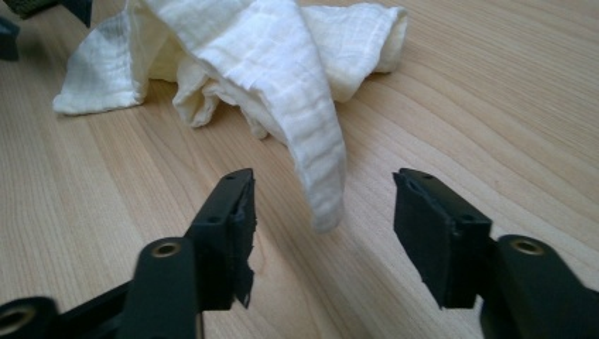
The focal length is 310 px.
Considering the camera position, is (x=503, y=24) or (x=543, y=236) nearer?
(x=543, y=236)

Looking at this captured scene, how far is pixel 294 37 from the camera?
0.12m

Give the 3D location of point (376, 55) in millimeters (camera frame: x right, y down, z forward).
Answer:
(36, -53, 144)

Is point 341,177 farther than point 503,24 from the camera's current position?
No

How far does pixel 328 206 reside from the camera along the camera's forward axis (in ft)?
0.37

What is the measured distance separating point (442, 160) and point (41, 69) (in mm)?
281

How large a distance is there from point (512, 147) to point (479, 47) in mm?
73

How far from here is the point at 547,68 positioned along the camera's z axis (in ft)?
0.55

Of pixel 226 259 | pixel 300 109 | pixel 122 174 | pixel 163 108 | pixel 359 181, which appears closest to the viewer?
pixel 226 259

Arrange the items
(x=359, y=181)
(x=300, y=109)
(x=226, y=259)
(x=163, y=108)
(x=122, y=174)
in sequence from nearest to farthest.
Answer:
(x=226, y=259) < (x=300, y=109) < (x=359, y=181) < (x=122, y=174) < (x=163, y=108)

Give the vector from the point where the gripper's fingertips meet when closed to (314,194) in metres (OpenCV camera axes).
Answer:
(-0.003, 0.002, -0.003)

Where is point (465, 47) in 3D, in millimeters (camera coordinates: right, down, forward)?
(100, -73, 183)

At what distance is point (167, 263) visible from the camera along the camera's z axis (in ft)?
0.20

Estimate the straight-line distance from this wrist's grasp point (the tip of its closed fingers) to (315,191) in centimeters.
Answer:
0.5

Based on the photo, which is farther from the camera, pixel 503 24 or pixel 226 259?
pixel 503 24

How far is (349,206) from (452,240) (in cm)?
7.3

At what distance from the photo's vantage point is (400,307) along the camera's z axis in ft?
0.38

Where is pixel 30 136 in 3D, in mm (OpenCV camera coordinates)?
(-167, -20, 190)

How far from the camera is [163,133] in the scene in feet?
0.58

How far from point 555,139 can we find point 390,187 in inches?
3.22

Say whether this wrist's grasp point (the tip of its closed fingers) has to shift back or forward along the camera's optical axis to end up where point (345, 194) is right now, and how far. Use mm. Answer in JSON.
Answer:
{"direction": "forward", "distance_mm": 30}

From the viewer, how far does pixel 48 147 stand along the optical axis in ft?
0.60

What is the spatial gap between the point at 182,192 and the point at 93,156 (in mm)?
66

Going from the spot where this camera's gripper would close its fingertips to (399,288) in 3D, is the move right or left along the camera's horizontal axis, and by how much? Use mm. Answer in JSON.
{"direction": "right", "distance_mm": 30}

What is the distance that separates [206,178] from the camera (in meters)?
0.16

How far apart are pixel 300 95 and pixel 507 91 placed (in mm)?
121

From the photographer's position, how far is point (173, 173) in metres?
0.16
